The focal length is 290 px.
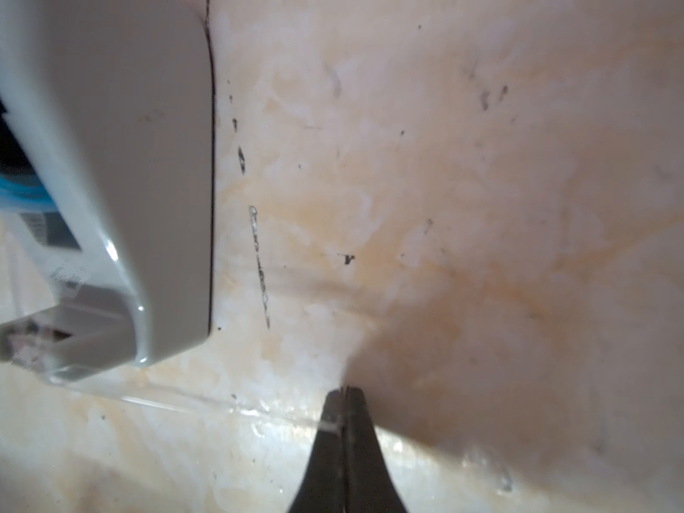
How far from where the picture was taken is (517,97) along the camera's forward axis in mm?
73

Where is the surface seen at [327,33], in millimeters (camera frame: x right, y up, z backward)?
(-4, 63, -86)

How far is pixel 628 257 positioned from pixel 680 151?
0.024 m

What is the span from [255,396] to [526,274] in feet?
0.328

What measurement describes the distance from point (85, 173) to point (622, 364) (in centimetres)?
14.3

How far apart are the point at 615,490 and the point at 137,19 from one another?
17.5cm

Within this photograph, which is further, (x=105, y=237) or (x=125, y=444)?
(x=125, y=444)

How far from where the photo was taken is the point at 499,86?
74 mm

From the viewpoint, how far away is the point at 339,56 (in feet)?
0.280

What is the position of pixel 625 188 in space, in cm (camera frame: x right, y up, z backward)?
(6.7, 1.5, -6.8)

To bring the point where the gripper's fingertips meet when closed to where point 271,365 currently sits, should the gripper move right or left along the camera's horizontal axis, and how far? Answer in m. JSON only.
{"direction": "left", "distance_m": 0.026}

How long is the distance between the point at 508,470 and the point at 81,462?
205mm

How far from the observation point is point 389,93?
82 millimetres

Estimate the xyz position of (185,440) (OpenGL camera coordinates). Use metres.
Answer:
(-0.068, -0.075, -0.126)

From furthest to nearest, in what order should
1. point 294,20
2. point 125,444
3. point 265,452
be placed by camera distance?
point 125,444, point 265,452, point 294,20

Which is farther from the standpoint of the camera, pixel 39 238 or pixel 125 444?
pixel 125 444

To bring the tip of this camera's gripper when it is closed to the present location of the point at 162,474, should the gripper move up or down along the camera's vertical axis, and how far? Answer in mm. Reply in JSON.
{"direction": "down", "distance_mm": 44}

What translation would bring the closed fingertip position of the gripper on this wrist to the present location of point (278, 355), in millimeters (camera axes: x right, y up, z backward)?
(-23, 16, -9)

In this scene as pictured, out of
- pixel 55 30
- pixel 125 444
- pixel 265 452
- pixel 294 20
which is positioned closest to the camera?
pixel 55 30

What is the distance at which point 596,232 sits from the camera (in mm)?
71

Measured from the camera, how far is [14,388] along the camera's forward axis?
0.168m

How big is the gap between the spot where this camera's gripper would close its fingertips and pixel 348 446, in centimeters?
2.1

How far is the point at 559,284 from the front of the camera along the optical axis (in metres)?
0.074

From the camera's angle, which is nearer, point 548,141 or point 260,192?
point 548,141

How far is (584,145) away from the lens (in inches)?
2.75

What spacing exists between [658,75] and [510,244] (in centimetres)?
4.6

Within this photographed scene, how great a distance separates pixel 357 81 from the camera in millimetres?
85
